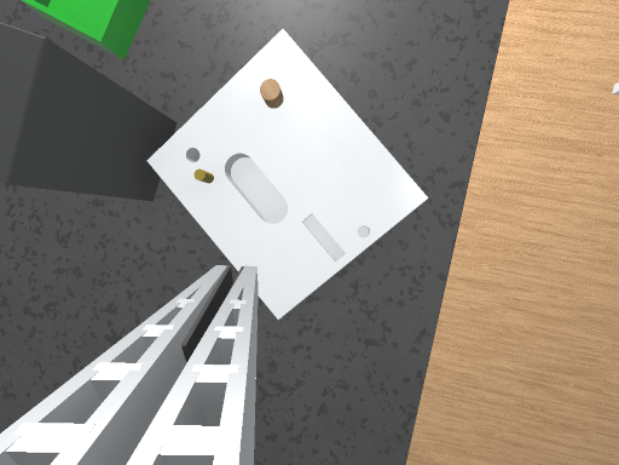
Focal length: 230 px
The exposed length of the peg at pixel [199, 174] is 15mm.
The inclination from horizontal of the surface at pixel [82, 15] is 0 degrees.
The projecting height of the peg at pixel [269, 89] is 14mm.
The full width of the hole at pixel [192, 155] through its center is 13mm.
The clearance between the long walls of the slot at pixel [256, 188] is 27mm.
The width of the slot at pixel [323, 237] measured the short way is 11mm.
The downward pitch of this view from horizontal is 84 degrees.
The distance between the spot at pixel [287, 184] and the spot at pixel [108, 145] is 145mm.
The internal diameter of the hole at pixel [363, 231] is 10mm.
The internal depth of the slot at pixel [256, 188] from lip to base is 12mm.
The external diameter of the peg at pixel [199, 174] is 9mm.
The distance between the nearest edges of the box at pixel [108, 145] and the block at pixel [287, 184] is 15mm.
